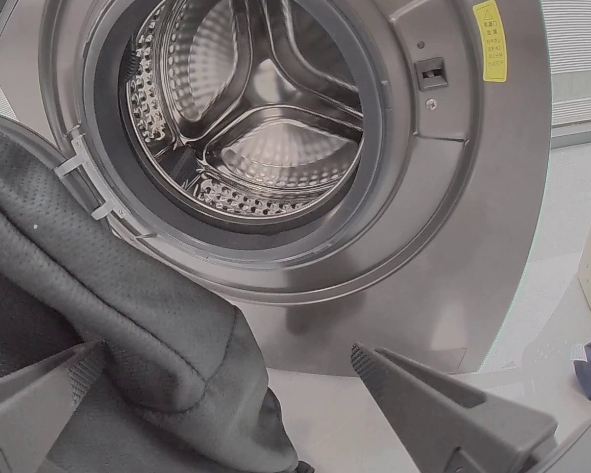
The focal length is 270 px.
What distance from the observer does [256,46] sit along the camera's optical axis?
39.4 centimetres

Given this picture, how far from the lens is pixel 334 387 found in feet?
1.54

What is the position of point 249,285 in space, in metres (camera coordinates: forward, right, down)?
(0.357, -0.061, 0.068)

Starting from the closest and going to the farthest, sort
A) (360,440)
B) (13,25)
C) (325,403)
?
(13,25)
(360,440)
(325,403)

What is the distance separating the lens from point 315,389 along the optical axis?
475 mm

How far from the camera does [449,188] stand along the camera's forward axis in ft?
0.71

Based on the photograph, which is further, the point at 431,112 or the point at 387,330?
the point at 387,330

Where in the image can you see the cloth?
(38,270)

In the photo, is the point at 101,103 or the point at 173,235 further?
the point at 173,235

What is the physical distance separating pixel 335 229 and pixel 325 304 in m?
0.12

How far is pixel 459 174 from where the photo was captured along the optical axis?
0.21 metres

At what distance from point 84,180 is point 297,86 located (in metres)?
0.39

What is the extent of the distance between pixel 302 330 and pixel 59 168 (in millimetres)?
402

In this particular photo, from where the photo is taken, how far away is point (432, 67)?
6.42 inches

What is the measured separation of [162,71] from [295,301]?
51.0cm

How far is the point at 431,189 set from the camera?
8.78 inches

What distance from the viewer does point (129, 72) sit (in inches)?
9.41

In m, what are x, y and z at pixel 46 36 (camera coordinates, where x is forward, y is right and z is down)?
(0.153, -0.257, -0.222)
